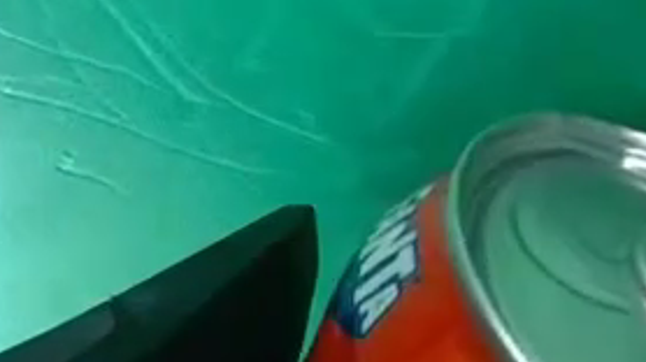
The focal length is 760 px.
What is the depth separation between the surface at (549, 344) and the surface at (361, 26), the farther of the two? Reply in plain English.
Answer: I'd say 2.9 cm.
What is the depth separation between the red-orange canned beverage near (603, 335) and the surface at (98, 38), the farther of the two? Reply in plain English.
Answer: I'd say 4.0 cm.
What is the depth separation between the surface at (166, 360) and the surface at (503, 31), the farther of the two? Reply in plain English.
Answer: I'd say 2.0 cm.
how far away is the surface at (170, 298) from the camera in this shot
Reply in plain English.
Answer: The depth is 8.1 cm.
